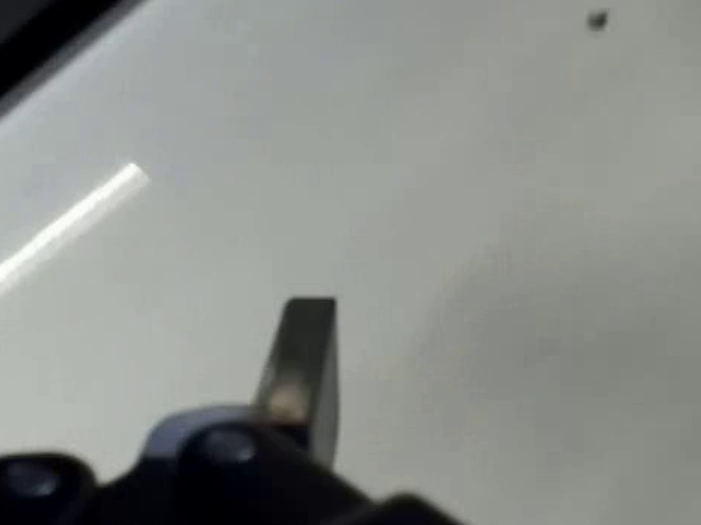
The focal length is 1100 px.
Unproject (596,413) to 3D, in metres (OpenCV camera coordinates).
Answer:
(0.056, 0.034, 0.249)

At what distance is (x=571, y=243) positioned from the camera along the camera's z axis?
0.23 meters

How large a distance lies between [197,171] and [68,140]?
0.082ft

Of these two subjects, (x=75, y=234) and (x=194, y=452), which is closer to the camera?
(x=194, y=452)

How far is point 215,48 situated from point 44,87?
33mm

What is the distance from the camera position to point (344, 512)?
0.325ft

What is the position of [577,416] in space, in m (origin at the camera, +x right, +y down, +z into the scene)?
(0.052, 0.035, 0.249)

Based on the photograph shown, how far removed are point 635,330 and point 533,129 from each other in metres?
0.05

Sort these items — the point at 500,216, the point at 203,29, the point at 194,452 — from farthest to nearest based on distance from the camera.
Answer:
the point at 500,216
the point at 203,29
the point at 194,452

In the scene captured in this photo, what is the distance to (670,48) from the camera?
21.9 centimetres

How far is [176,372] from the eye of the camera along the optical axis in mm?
235

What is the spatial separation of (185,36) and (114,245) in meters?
0.04

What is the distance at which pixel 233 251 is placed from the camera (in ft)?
0.74

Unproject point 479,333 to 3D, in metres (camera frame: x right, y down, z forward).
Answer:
(0.028, 0.015, 0.239)

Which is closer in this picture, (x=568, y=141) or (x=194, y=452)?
(x=194, y=452)

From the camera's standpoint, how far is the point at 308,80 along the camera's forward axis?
215 mm

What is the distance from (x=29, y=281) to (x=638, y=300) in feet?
0.42

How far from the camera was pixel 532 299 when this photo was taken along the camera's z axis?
237mm

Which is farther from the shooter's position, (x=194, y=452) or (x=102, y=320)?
(x=102, y=320)

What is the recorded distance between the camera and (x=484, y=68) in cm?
21.7

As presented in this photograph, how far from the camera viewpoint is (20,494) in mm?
107

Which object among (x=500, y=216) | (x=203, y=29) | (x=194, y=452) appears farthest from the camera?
(x=500, y=216)

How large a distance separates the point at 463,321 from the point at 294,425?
0.381 feet
